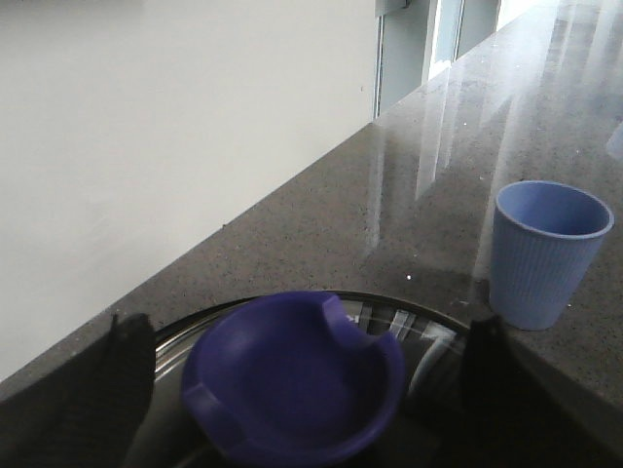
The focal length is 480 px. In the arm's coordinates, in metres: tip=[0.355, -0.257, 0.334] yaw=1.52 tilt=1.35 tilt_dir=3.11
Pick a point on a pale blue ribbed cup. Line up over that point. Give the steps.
Pale blue ribbed cup: at (541, 260)
Spot straight below the gripper: (315, 414)
Offset right in the picture ~ 0.164 m
Offset up in the picture ~ 0.199 m
Picture right, in the arm's axes = (cos(yaw), sin(yaw)) = (cos(1.52), sin(1.52)) = (0.051, 0.999)
Picture up, in the arm's axes = (-sin(yaw), cos(yaw)) = (-0.999, 0.051)
Move = offset right * picture right + offset up * picture up = 0.164 * (0.051, 0.999) + 0.199 * (-0.999, 0.051) = (-0.190, 0.174) m
Target = tip + move = (0.355, -0.257) + (-0.190, 0.174) = (0.165, -0.083) m
Distance to move = sqrt((-0.190)**2 + 0.174**2) = 0.258 m
Already lined up (within 0.02 m)? 0.258 >= 0.02, so no
